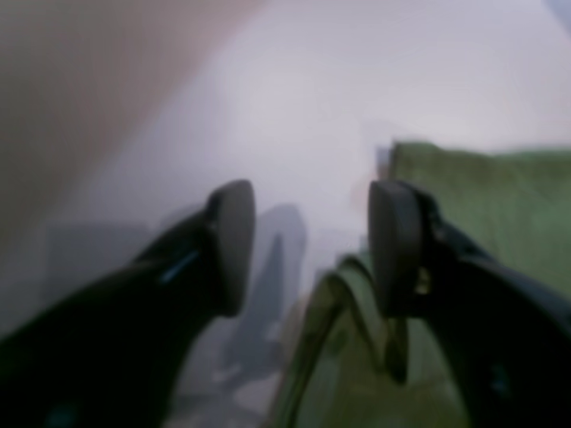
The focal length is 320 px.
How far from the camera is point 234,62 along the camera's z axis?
0.183m

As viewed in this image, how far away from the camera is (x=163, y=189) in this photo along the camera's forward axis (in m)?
0.184

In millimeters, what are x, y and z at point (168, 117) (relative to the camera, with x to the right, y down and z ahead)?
(-63, -52, 184)

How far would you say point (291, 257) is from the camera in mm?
180

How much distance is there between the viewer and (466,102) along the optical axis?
6.69 inches

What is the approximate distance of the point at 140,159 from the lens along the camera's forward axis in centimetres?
18.5

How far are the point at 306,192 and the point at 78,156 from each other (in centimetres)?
12.5

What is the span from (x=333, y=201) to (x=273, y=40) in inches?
3.75

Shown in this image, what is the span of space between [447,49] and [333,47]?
0.209 ft

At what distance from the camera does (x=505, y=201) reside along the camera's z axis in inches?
6.48

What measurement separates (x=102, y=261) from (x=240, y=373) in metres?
0.097

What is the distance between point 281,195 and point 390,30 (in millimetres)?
110

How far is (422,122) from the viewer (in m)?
0.172

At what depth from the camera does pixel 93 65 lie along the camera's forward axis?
189 mm

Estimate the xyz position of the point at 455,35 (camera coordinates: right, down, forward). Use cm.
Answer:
(9.6, -10.1, 17.3)

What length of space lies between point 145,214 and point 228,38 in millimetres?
107

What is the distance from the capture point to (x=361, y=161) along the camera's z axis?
175 mm

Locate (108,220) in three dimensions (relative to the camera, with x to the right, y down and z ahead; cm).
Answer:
(-9.5, 0.4, 18.6)
